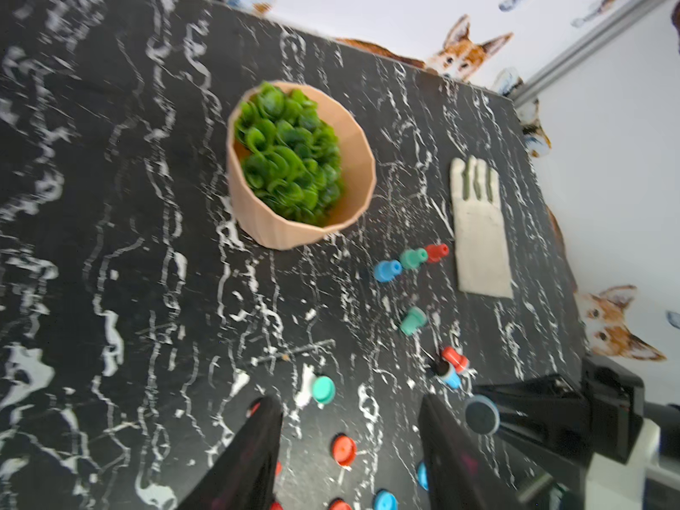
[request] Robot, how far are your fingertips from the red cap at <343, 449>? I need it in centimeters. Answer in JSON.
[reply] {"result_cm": 27.3}
